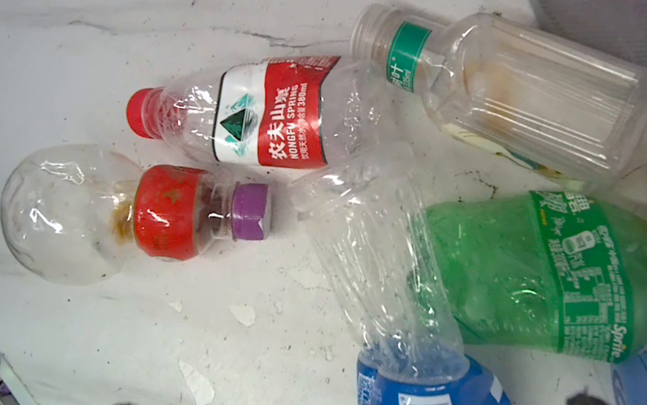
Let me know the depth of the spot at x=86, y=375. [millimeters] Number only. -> 324
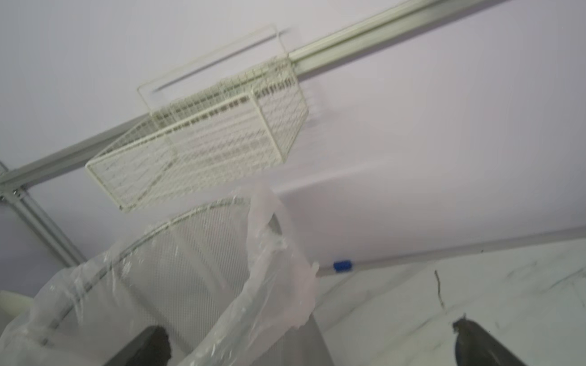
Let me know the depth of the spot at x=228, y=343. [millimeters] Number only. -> 213
